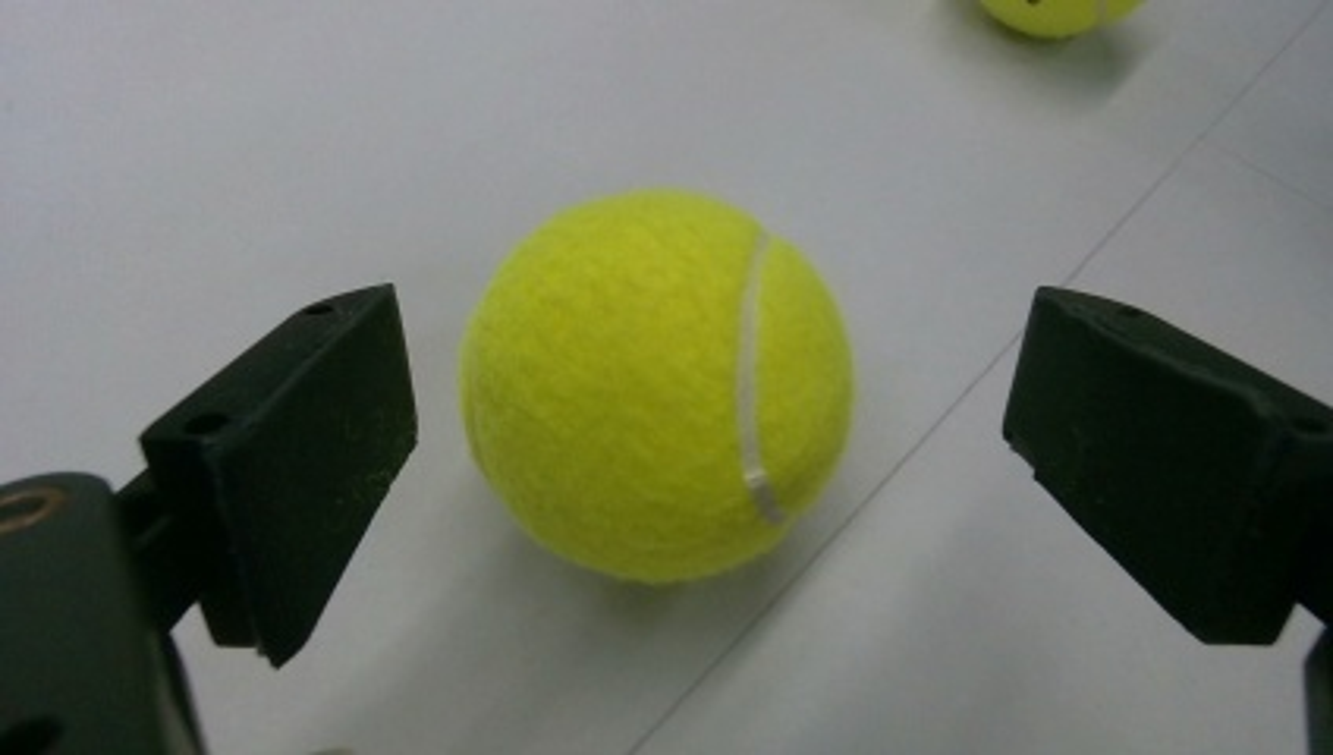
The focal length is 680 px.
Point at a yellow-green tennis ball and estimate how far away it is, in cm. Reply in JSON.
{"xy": [655, 385], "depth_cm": 8.9}
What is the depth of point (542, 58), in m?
0.214
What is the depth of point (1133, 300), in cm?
18.0
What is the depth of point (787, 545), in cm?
14.1
